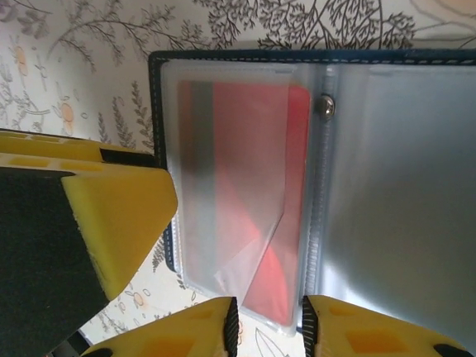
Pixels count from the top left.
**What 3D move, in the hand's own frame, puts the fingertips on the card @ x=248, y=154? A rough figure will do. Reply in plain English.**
Measured from the fingertips in the gripper's own frame, the card @ x=248, y=154 lies 7 millimetres left, 36 millimetres up and 33 millimetres forward.

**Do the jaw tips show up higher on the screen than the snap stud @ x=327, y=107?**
No.

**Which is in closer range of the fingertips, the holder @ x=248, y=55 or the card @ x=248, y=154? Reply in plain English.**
The jaws are nearer to one of the holder @ x=248, y=55 and the card @ x=248, y=154, namely the card.

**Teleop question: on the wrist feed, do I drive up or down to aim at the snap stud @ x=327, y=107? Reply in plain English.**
Judging by the wrist camera, the tool tip reaches alignment with the snap stud @ x=327, y=107 by moving up.

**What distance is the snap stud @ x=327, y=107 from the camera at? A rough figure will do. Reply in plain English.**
From where the picture was taken, the snap stud @ x=327, y=107 is about 92 millimetres away.

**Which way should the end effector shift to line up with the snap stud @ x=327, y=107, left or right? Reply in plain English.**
Measured against the claw, the snap stud @ x=327, y=107 lies right.

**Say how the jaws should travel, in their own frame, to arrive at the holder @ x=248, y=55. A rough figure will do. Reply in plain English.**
In the end effector's own frame, reaching the holder @ x=248, y=55 takes a move of 7 millimetres left, 66 millimetres up and 46 millimetres forward.

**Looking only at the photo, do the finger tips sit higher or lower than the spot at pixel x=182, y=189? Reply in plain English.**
The finger tips are lower in the photo.

